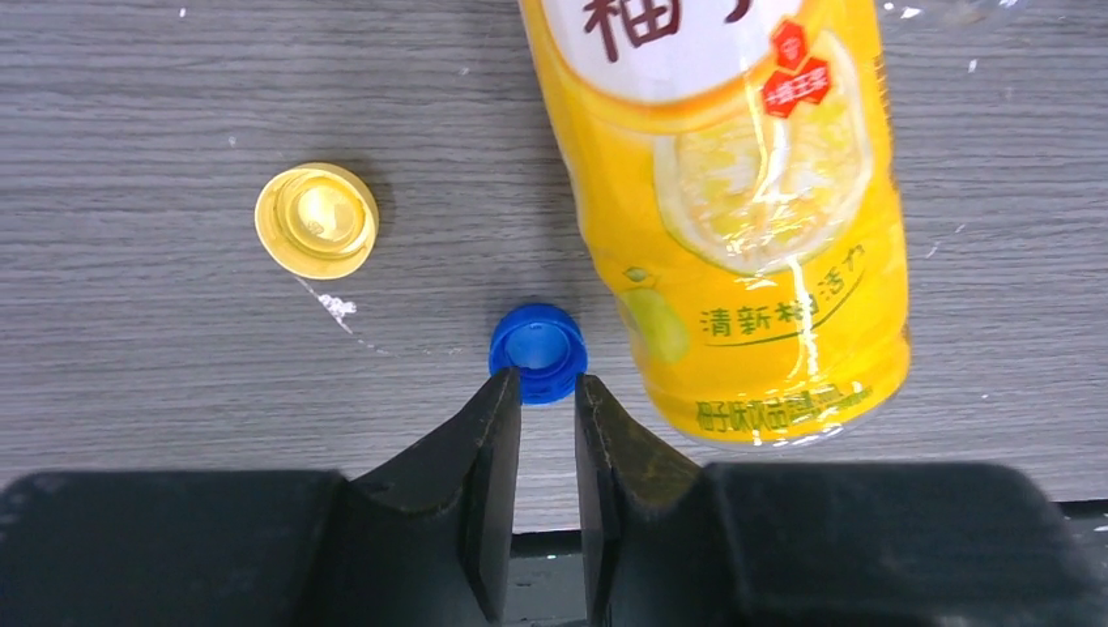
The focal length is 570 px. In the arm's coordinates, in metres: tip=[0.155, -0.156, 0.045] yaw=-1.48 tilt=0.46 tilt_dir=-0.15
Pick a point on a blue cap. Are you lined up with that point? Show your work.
Blue cap: at (536, 336)
Where the gripper would land: (532, 338)
Error right in the image ≈ 0.001 m
Error up in the image ≈ 0.001 m
Image right, in the arm's axes = (cos(yaw), sin(yaw)) = (cos(-1.48), sin(-1.48)) = (0.091, -0.996)
Image up, in the arm's axes = (-sin(yaw), cos(yaw)) = (0.996, 0.091)
Move = error right · image right + error up · image up = 0.001 · (0.091, -0.996) + 0.001 · (0.996, 0.091) = (0.001, -0.001) m
Goal = tip + move = (0.155, -0.156) + (0.001, -0.001) = (0.156, -0.157) m
Length of the move = √(0.001² + (-0.001)²) = 0.001 m
Lined up (within 0.02 m)? 0.001 < 0.02, so yes
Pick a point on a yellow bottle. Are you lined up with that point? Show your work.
Yellow bottle: at (717, 103)
Where the gripper would land: (532, 338)
Error right in the image ≈ 0.029 m
Error up in the image ≈ 0.072 m
Image right, in the arm's axes = (cos(yaw), sin(yaw)) = (cos(-1.48), sin(-1.48)) = (0.091, -0.996)
Image up, in the arm's axes = (-sin(yaw), cos(yaw)) = (0.996, 0.091)
Move = error right · image right + error up · image up = 0.029 · (0.091, -0.996) + 0.072 · (0.996, 0.091) = (0.074, -0.022) m
Goal = tip + move = (0.155, -0.156) + (0.074, -0.022) = (0.229, -0.178) m
Length of the move = √(0.074² + (-0.022)²) = 0.077 m
Lined up (within 0.02 m)? 0.077 ≥ 0.02, so no
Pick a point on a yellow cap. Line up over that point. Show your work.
Yellow cap: at (316, 218)
Where the gripper would land: (532, 338)
Error right in the image ≈ -0.060 m
Error up in the image ≈ 0.038 m
Image right, in the arm's axes = (cos(yaw), sin(yaw)) = (cos(-1.48), sin(-1.48)) = (0.091, -0.996)
Image up, in the arm's axes = (-sin(yaw), cos(yaw)) = (0.996, 0.091)
Move = error right · image right + error up · image up = -0.060 · (0.091, -0.996) + 0.038 · (0.996, 0.091) = (0.032, 0.063) m
Goal = tip + move = (0.155, -0.156) + (0.032, 0.063) = (0.187, -0.093) m
Length of the move = √(0.032² + 0.063²) = 0.071 m
Lined up before the move (within 0.02 m)? 0.071 ≥ 0.02, so no
